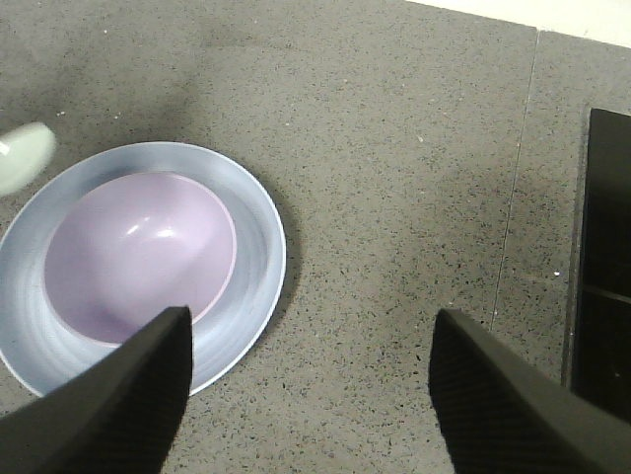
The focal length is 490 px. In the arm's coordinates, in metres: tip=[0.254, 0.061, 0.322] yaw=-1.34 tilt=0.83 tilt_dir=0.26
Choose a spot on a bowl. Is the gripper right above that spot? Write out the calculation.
Bowl: at (145, 244)
Spot straight below the gripper: (316, 420)
Error right in the picture ~ -0.141 m
Error up in the picture ~ 0.132 m
Picture right, in the arm's axes = (cos(yaw), sin(yaw)) = (cos(-1.34), sin(-1.34)) = (0.229, -0.973)
Picture up, in the arm's axes = (-sin(yaw), cos(yaw)) = (0.973, 0.229)
Move = error right * picture right + error up * picture up = -0.141 * (0.229, -0.973) + 0.132 * (0.973, 0.229) = (0.096, 0.167) m
Target = tip + move = (0.254, 0.061) + (0.096, 0.167) = (0.350, 0.228) m
Distance to move = sqrt(0.096**2 + 0.167**2) = 0.193 m
Lined up (within 0.02 m)? 0.193 >= 0.02, so no
